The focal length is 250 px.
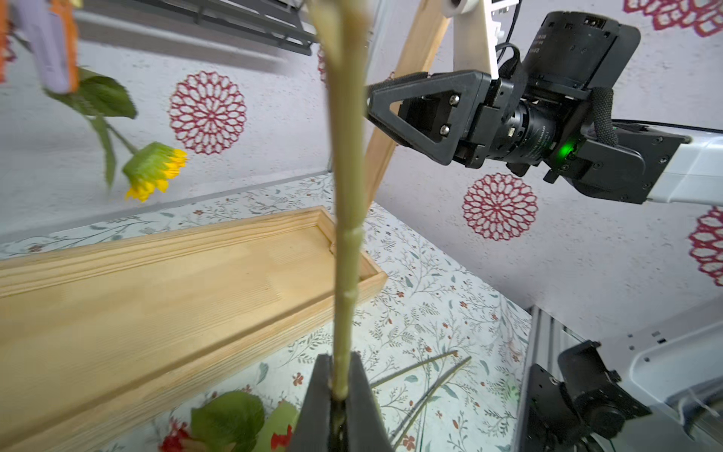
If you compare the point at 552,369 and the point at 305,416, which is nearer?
the point at 305,416

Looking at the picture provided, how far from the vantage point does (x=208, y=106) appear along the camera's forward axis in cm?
54.4

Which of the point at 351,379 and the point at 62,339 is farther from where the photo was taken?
the point at 62,339

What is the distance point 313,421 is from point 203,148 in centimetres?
64.2

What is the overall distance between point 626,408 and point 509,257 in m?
0.40

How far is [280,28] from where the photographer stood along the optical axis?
1.423ft

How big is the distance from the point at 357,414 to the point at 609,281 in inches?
31.10

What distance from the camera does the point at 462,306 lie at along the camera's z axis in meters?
0.57

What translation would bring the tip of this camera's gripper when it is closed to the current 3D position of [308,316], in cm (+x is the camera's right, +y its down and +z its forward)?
(-5.5, 8.1, 28.9)

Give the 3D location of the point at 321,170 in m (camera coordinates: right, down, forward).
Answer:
(-0.087, -0.185, 0.941)

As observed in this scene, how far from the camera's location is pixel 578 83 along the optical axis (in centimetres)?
21.8

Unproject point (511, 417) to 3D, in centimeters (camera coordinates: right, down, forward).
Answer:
(27.4, 29.6, 41.2)

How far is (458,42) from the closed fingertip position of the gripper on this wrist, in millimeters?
258

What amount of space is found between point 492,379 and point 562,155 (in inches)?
15.58

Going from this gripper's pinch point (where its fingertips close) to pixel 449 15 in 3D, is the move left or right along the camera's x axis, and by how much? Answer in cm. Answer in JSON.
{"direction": "right", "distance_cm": 8.9}

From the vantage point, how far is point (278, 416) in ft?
1.01

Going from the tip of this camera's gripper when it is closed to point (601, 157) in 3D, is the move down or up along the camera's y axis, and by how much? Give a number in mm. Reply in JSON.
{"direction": "up", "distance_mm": 105}

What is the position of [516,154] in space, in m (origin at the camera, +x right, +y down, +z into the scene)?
(0.165, -0.062, 0.240)

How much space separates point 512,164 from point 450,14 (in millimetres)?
152

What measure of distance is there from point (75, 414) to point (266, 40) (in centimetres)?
54.9

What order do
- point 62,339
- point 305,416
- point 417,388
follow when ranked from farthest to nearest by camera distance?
point 417,388 → point 62,339 → point 305,416

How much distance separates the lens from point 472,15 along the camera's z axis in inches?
8.06

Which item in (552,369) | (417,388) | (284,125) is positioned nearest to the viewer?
(417,388)

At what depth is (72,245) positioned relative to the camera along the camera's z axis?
16.14 inches

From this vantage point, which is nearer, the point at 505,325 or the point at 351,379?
the point at 351,379

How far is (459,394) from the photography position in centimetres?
41.3

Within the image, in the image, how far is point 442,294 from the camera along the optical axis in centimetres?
58.6
